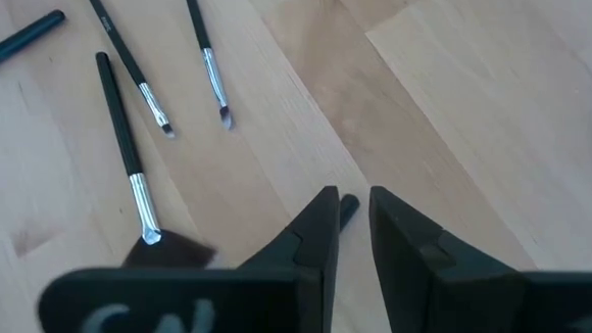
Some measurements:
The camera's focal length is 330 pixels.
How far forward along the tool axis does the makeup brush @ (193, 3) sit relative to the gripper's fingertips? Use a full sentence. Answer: Along where the gripper points, the separation between its tips and the makeup brush @ (193, 3) is 13.5 centimeters.
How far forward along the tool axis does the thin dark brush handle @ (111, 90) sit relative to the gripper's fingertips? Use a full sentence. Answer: Along where the gripper points, the separation between its tips and the thin dark brush handle @ (111, 90) is 10.3 centimeters.
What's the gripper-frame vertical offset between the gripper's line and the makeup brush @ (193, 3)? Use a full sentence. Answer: In the end effector frame, the vertical misalignment between the approach axis and the makeup brush @ (193, 3) is 7.0 centimeters up.
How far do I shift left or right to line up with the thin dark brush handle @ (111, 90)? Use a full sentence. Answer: Compared with the fingertips, the thin dark brush handle @ (111, 90) sits off to the side by 14.1 centimeters left.
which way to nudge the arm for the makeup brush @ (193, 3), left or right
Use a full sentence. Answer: To grasp the makeup brush @ (193, 3), the jaws have to slide left.
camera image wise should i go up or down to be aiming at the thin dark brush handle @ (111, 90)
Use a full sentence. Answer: To be aimed dead at the thin dark brush handle @ (111, 90), I should move in my camera view up.
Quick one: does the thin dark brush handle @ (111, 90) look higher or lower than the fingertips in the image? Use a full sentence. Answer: The thin dark brush handle @ (111, 90) is higher in the image.
